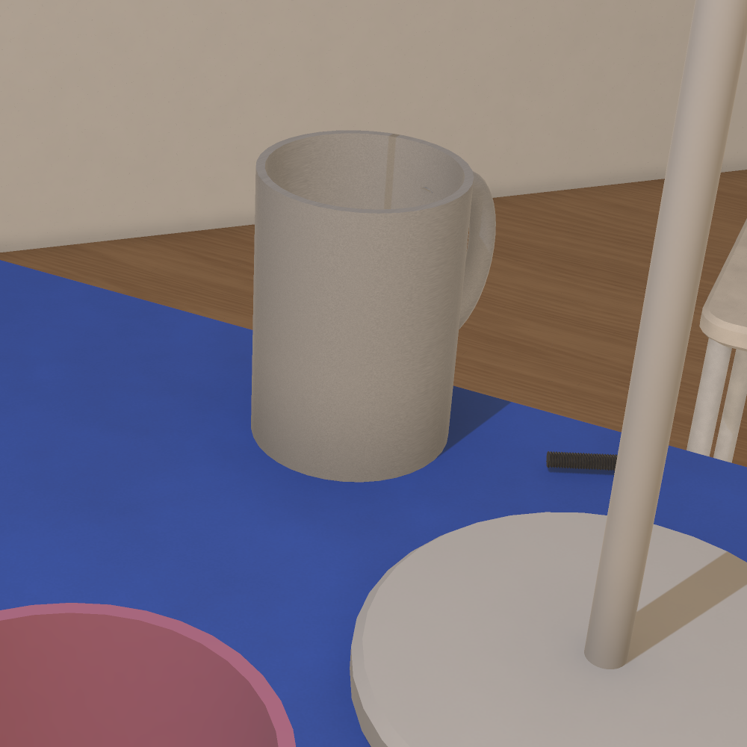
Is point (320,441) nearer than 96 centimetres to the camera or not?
Yes.
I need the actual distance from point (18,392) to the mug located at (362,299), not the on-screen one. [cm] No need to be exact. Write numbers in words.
Fifteen centimetres.
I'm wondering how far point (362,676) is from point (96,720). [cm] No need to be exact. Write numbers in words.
Twelve centimetres.
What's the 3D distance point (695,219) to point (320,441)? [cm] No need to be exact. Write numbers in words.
Nineteen centimetres.
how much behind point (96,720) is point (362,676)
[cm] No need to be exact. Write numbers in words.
Eleven centimetres.
